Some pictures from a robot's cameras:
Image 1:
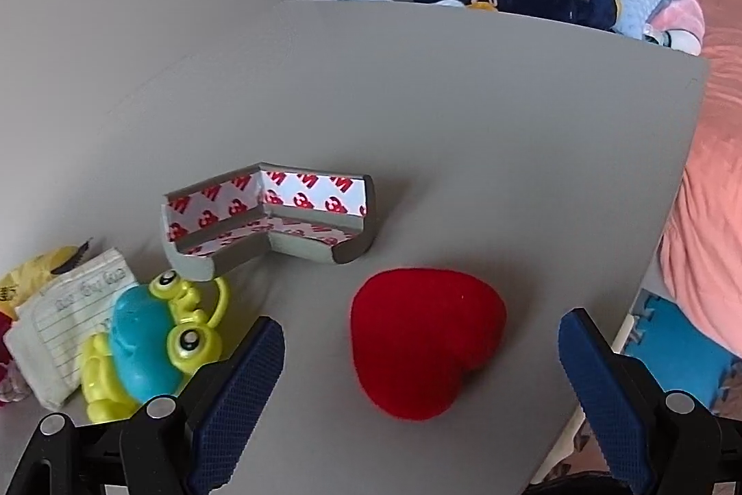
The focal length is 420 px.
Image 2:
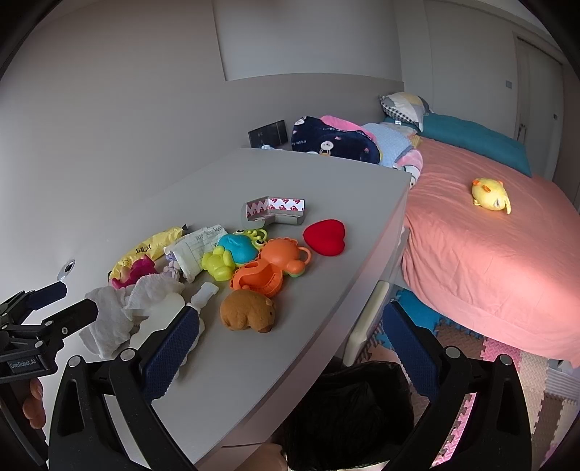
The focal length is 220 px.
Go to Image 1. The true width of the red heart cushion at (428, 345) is 44mm.
